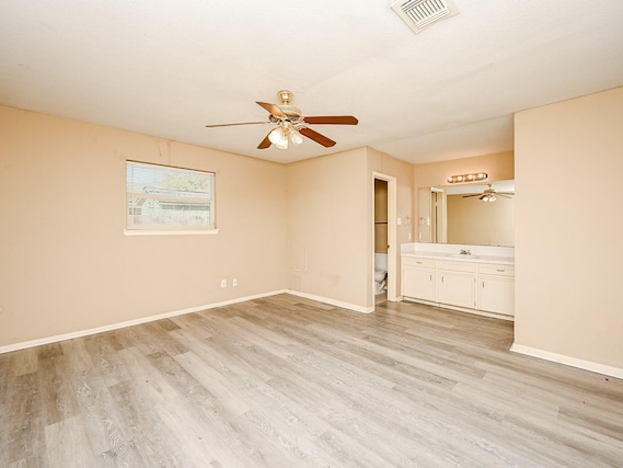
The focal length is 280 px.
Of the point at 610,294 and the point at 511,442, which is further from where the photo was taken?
the point at 610,294

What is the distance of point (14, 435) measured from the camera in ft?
5.57

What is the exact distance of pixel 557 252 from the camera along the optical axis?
2.70 m

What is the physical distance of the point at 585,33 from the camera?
1740mm

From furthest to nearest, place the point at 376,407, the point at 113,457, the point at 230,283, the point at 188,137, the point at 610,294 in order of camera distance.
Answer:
the point at 230,283, the point at 188,137, the point at 610,294, the point at 376,407, the point at 113,457

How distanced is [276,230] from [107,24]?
3853 millimetres

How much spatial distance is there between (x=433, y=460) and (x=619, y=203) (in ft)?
8.71

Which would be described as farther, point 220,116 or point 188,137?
point 188,137

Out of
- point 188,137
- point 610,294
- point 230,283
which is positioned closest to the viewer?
point 610,294

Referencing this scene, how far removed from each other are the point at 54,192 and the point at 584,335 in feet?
18.3

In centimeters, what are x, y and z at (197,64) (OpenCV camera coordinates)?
(-86, -128, 209)

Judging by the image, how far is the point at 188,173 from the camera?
13.8 feet

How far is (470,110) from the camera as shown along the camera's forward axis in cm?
287

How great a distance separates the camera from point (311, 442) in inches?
65.5

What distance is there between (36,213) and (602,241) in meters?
5.60

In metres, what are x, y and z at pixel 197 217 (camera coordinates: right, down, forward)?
(-1.77, -0.26, 4.31)

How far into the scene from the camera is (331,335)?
3293 mm

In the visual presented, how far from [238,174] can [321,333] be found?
9.59ft

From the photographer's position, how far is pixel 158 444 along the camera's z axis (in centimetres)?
164

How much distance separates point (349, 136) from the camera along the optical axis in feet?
12.1

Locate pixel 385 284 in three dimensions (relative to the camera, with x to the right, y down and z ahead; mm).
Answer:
(1470, 993, 5494)

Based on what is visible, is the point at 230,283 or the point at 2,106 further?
the point at 230,283

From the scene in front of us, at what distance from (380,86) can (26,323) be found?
4.29 metres
